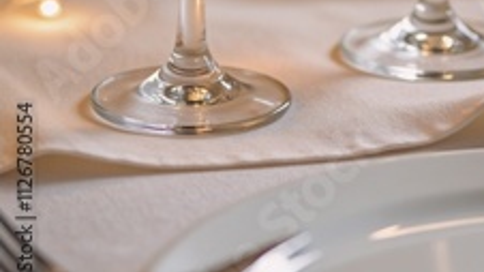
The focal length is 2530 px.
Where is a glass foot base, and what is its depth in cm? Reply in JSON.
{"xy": [189, 103], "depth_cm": 90.8}
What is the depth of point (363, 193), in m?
0.784
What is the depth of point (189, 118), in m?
0.893
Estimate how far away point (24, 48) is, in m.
0.954
